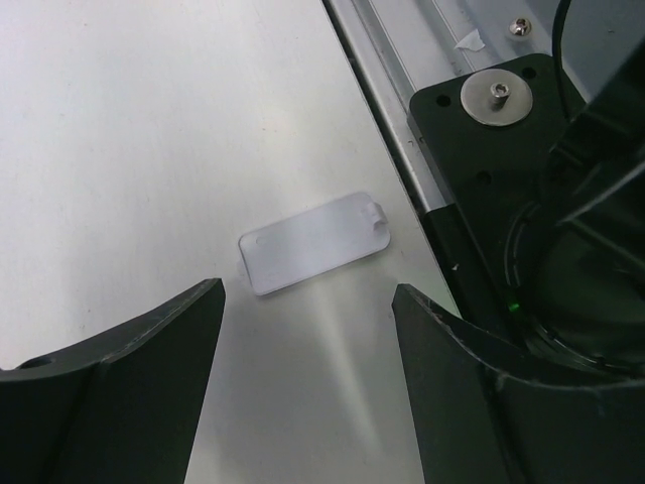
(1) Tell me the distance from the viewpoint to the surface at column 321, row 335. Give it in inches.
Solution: 6.0 in
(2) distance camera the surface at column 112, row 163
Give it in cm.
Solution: 18.5 cm
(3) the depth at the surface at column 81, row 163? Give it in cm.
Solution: 18.7 cm
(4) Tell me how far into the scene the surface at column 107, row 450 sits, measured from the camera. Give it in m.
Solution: 0.072 m
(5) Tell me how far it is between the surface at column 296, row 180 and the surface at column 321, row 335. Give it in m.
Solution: 0.067 m
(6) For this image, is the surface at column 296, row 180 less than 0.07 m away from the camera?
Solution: no
